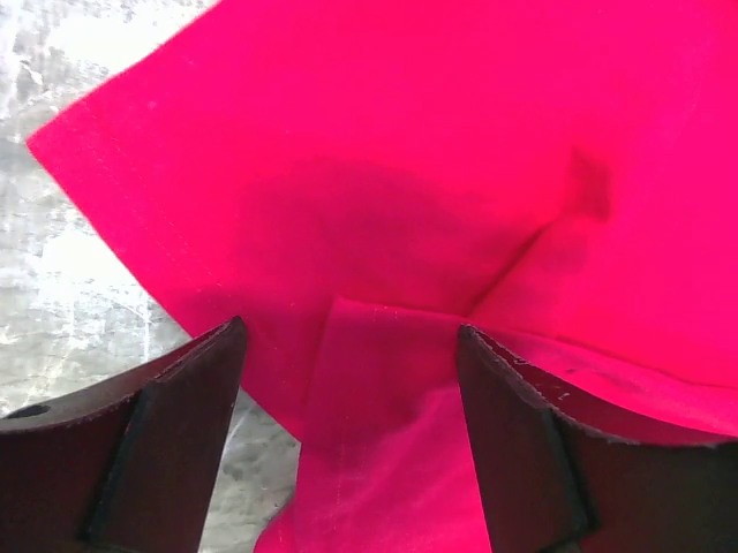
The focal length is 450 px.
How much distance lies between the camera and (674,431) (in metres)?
0.065

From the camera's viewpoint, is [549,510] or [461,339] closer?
[549,510]

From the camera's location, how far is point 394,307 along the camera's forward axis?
16.3cm

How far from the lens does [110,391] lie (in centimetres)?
8.7

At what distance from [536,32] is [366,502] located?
18.0 cm

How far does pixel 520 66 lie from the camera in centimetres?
15.2

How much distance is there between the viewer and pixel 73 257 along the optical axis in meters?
0.140

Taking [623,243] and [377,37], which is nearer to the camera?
[377,37]

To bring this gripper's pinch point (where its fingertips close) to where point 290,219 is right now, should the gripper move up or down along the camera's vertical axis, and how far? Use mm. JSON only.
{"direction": "up", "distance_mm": 38}

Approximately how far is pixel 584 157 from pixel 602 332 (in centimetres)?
6.9

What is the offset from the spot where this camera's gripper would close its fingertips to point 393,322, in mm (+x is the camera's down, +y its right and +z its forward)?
(-2, 15, 13)

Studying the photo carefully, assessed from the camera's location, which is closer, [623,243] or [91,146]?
[91,146]

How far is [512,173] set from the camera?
160 millimetres

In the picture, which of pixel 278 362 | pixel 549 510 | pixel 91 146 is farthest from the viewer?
pixel 278 362

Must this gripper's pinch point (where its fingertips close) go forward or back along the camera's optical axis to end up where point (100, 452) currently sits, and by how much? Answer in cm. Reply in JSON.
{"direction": "back", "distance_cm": 7.9}

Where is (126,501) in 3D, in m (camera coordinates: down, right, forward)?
(0.039, -0.042, 0.078)

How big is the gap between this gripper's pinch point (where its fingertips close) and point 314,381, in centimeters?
2.6

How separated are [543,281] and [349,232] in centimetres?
7.2

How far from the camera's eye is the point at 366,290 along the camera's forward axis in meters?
0.160

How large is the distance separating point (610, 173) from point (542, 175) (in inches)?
0.97

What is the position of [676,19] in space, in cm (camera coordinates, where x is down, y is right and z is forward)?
(-9.1, 10.8, 15.7)

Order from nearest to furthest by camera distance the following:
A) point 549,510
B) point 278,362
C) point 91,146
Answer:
point 549,510, point 91,146, point 278,362

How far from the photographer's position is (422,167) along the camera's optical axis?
15.3cm

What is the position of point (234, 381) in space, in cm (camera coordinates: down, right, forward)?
(3.2, -4.1, 13.9)

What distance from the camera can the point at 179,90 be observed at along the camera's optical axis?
0.437 ft

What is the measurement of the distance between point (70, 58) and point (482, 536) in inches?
8.98
